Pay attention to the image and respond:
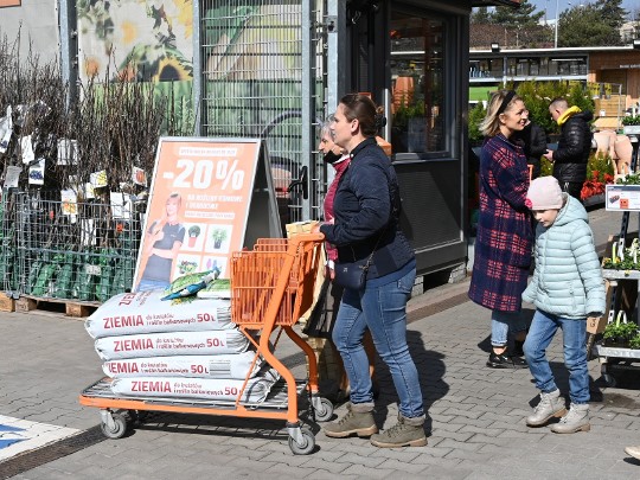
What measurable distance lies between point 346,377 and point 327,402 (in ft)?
1.25

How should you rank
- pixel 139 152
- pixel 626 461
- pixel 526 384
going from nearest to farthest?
1. pixel 626 461
2. pixel 526 384
3. pixel 139 152

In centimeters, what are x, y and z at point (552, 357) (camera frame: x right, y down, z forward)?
(178, 90, 768)

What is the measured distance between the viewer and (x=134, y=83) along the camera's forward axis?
30.0 feet

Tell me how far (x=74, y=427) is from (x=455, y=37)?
6202mm

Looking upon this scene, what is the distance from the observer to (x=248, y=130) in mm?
9155

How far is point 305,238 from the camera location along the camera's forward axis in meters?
5.38

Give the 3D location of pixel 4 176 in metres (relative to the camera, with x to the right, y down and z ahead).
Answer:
(-2.88, -0.58, 9.27)

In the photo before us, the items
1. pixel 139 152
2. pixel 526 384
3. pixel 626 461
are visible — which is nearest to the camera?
pixel 626 461

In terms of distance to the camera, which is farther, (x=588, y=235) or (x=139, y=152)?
(x=139, y=152)

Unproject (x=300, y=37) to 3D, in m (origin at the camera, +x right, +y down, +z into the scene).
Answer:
(-0.17, -1.76, 8.75)

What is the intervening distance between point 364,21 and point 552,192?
3974 mm

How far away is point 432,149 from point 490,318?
2.09 m

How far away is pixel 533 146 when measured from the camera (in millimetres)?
8792

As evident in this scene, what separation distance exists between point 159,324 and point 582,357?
2389mm

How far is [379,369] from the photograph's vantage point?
728 centimetres

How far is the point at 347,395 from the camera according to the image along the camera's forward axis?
21.2 ft

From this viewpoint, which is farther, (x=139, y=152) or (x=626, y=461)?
(x=139, y=152)

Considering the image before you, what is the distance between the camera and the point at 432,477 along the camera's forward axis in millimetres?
5126

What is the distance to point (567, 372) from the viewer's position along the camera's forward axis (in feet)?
23.5

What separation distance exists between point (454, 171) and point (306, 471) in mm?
5843

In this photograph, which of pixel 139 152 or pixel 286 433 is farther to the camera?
pixel 139 152

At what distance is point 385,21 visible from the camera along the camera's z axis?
9.34m
